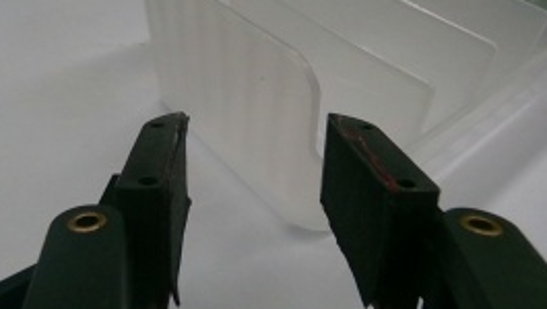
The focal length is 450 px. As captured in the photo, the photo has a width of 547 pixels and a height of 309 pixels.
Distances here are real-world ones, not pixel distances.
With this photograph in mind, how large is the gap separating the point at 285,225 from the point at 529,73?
0.152m

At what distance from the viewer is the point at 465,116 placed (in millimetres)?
204

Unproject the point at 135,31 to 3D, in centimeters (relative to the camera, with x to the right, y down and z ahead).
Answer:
(-9.5, -8.4, 29.5)

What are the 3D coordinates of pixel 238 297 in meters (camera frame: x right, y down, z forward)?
(-0.014, 0.056, 0.178)

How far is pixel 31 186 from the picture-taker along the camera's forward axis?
0.643 ft

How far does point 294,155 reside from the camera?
0.173 m

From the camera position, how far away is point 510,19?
0.252 metres

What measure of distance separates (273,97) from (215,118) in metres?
0.053

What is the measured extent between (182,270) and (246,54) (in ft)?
0.296

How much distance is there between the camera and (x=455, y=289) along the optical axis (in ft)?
0.223

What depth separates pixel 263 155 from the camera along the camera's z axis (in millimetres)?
191

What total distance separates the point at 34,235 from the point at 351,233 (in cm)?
14.7

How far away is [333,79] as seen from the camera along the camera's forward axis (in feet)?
0.724

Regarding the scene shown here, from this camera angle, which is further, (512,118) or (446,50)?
(512,118)

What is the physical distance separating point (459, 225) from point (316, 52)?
159 mm

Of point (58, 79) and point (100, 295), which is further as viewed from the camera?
point (58, 79)

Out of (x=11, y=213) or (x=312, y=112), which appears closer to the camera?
(x=312, y=112)

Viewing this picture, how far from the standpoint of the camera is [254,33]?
0.501 feet

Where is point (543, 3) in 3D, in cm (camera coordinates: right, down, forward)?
(16.4, -9.4, 29.3)

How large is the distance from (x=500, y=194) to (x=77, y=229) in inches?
8.73

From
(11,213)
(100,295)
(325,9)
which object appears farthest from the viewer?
(325,9)

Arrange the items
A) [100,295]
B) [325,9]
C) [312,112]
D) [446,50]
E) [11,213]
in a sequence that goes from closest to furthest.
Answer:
[100,295] < [312,112] < [11,213] < [446,50] < [325,9]

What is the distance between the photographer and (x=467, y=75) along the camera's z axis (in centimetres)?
22.8
